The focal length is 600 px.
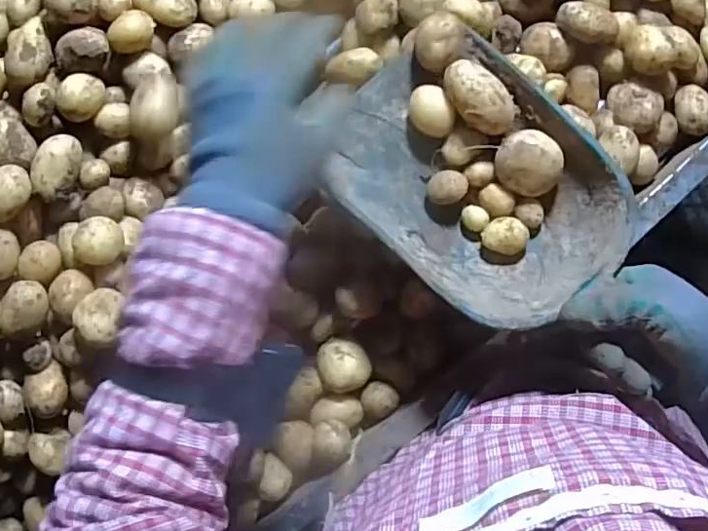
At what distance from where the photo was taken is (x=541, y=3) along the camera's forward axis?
54.4cm

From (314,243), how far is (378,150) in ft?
0.375

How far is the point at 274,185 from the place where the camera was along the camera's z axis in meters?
0.353

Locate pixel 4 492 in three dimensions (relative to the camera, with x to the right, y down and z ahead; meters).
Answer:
(-0.410, 0.245, 0.575)

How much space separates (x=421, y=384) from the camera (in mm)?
526

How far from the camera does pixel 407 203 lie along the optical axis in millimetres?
490

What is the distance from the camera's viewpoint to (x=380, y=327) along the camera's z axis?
536 mm

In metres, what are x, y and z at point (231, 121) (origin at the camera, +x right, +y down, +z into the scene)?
(-0.073, -0.091, 0.357)

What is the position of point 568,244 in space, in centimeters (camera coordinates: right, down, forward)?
(17.2, -2.3, 46.5)

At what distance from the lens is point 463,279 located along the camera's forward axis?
46.5 centimetres

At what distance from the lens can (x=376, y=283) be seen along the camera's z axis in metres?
0.538

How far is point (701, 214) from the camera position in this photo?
119.3 cm

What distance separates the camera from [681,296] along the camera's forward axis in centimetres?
37.1
